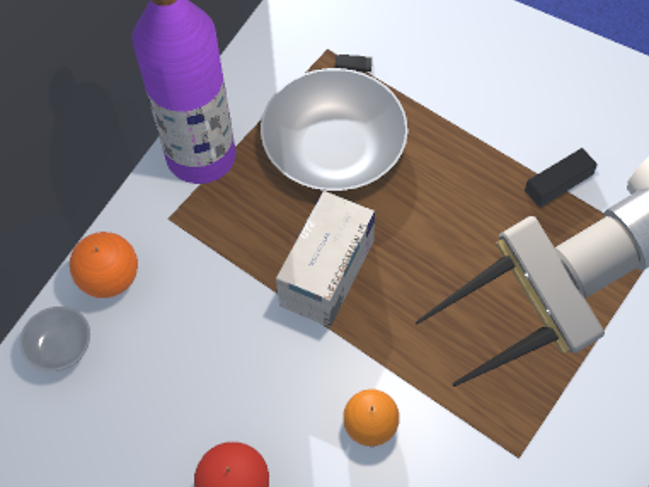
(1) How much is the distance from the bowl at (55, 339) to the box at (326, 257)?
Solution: Around 0.324 metres
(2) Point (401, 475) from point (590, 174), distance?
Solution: Around 0.449 metres
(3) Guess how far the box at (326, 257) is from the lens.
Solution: Around 1.139 metres
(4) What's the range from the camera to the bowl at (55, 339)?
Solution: Around 1.178 metres
